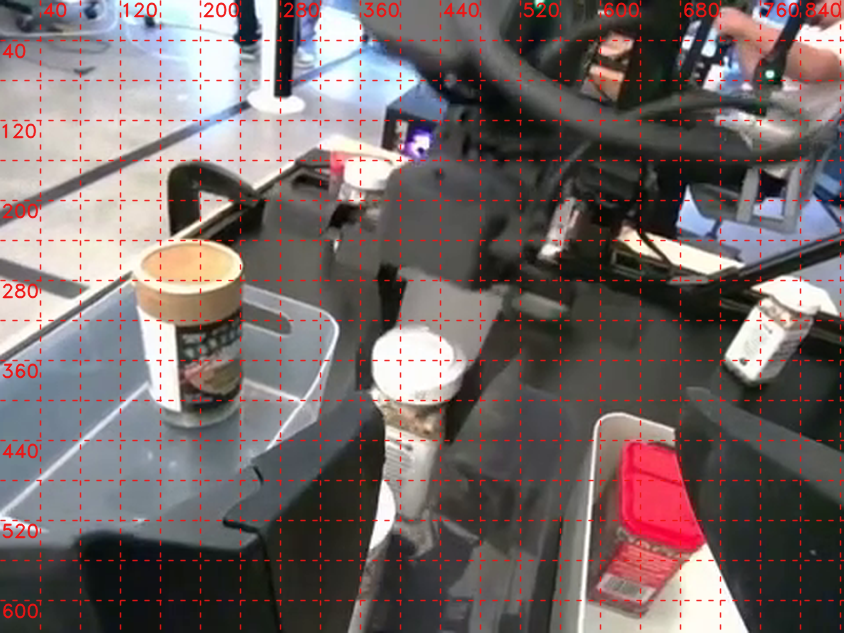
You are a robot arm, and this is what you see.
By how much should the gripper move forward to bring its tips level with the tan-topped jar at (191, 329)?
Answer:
About 22.0 cm
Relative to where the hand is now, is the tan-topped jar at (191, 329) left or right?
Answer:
Left
